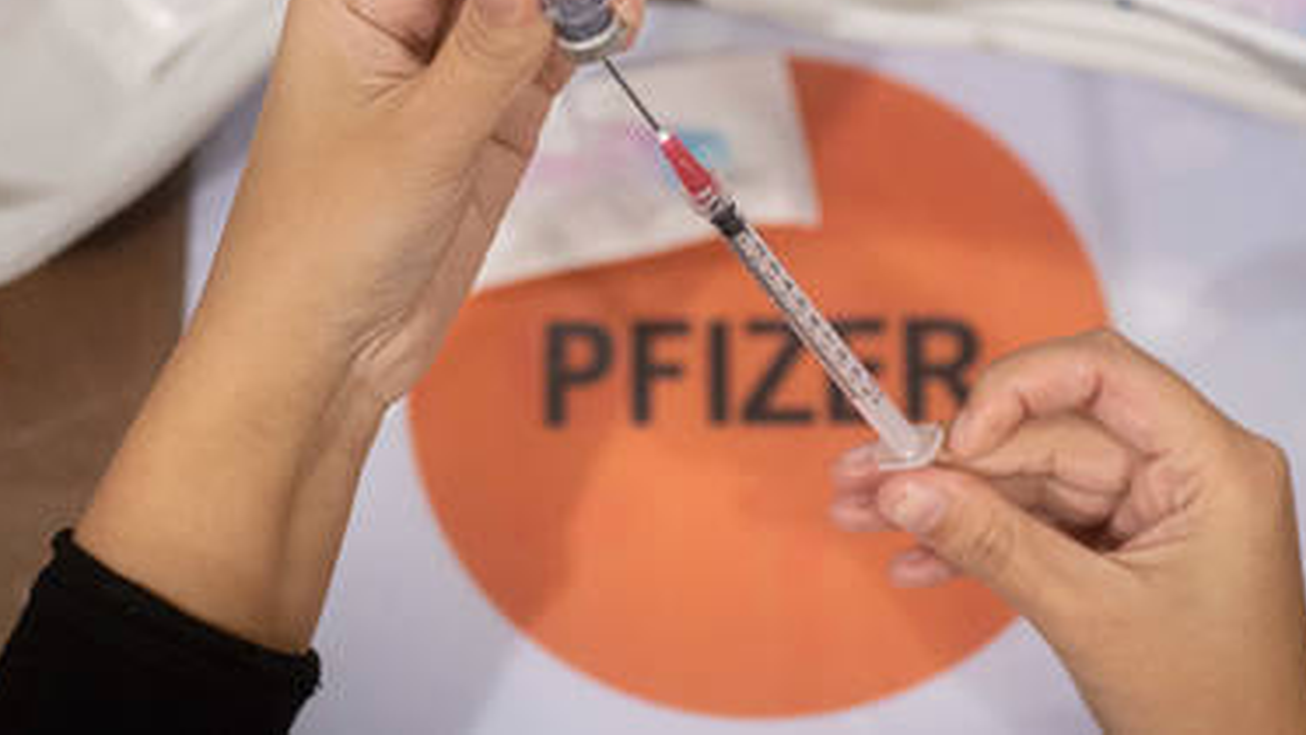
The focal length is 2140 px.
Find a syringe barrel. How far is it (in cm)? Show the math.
Pixel: (828, 344)
Endpoints: (723, 211), (922, 463)
Apparent size = √((922 - 723)² + (463 - 211)²) = 321 px
True size ≈ 7.5 cm
Depth = focal length × true size / apparent size = 2140 × 7.5 / 321 = 50.0 cm
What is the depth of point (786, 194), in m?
0.637
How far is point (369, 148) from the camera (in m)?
0.477
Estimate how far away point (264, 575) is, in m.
0.490
